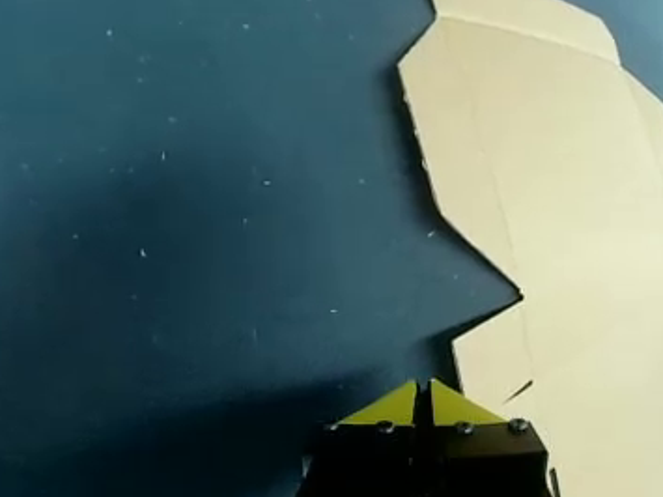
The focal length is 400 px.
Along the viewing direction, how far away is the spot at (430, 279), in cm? around 14.1 cm
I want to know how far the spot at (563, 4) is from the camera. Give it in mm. around 212 mm
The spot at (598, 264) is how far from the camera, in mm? around 173 mm
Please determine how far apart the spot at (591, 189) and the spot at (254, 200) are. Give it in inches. around 6.9 in
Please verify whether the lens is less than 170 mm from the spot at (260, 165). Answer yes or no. yes
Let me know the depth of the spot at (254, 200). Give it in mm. around 127 mm
